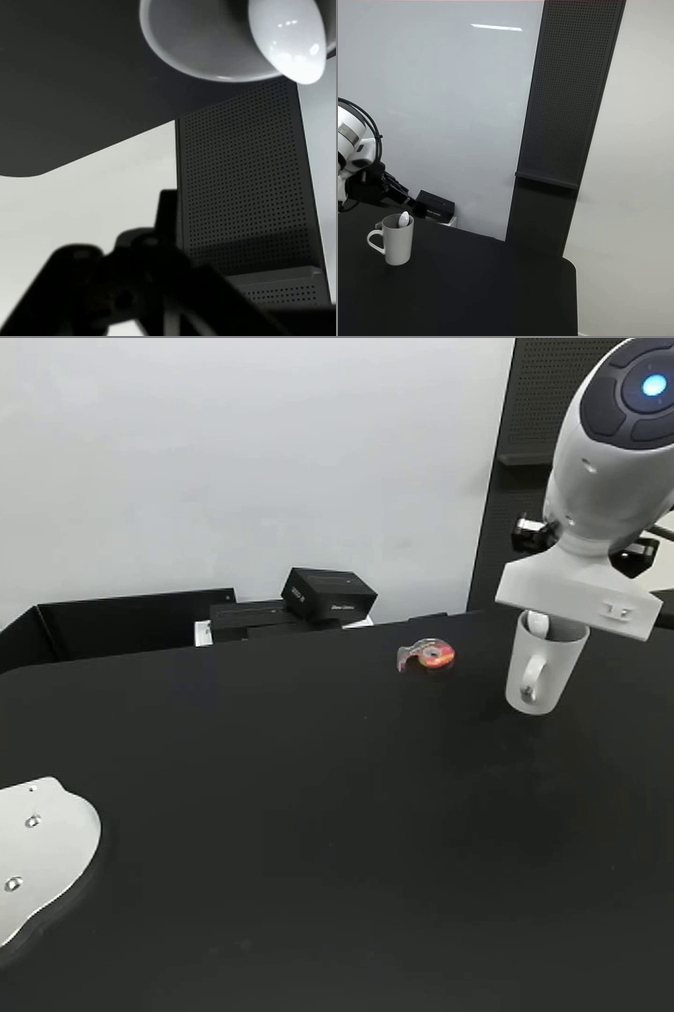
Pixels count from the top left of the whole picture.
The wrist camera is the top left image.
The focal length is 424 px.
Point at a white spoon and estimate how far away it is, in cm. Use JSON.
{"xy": [286, 23], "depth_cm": 15.9}
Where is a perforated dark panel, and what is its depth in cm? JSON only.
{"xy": [248, 178], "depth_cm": 88.3}
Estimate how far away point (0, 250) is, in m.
1.385
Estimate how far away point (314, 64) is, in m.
0.167
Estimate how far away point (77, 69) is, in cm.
40.5
